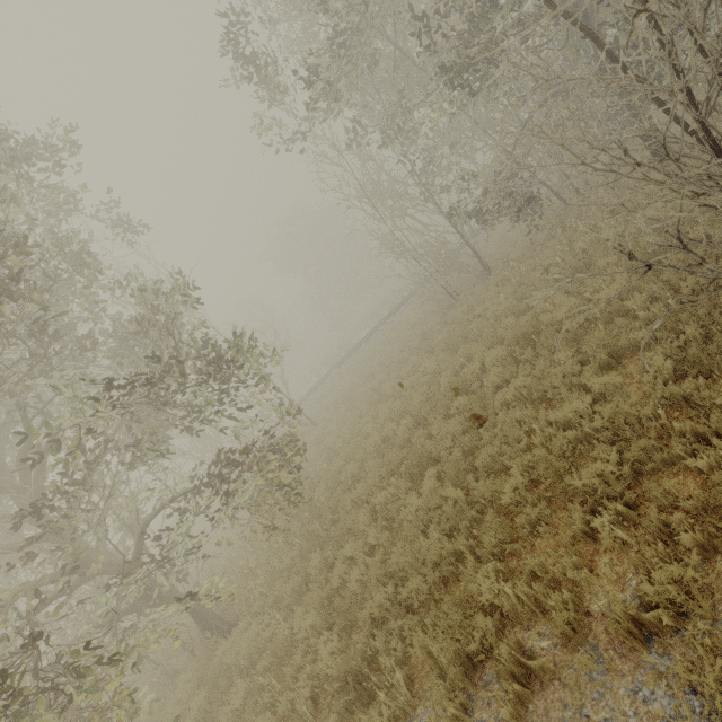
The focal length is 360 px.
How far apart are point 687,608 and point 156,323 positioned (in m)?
8.72

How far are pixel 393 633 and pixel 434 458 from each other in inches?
150

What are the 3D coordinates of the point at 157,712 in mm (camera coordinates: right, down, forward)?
(-5147, 8883, 9125)

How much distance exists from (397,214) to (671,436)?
504 inches

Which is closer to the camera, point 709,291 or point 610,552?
point 610,552

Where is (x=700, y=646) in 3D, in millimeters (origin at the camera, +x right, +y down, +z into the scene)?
(2590, 2185, 2758)

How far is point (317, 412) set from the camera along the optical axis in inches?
861

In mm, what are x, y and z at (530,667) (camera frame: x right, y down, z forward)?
(1764, 3182, 3750)

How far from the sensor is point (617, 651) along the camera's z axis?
11.2 feet

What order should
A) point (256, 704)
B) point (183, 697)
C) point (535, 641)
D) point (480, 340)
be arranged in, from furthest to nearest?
point (480, 340) → point (183, 697) → point (256, 704) → point (535, 641)

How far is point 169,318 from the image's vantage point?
7324 mm

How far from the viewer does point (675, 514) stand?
3754mm

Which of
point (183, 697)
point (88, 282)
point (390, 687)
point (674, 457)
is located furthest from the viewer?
point (183, 697)

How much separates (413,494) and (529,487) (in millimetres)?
2814

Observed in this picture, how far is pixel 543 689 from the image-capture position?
3.62m

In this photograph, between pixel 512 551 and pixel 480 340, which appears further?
pixel 480 340

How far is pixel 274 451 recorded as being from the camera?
31.2ft

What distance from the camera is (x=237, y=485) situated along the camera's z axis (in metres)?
8.31

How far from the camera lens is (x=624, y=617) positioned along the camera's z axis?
131 inches

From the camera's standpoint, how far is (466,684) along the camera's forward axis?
162 inches

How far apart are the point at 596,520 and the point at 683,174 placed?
165 inches

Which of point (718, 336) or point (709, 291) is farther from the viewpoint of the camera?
point (709, 291)
